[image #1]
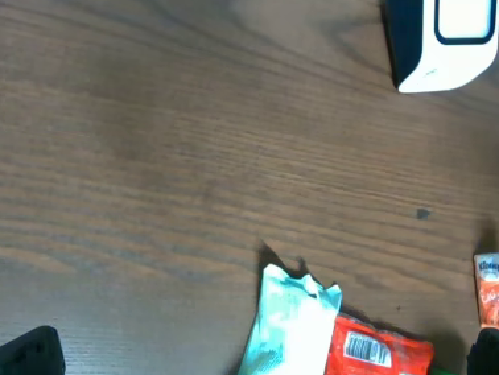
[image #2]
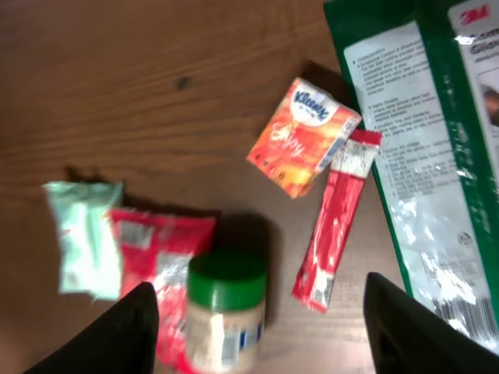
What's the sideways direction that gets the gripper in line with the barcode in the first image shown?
Right
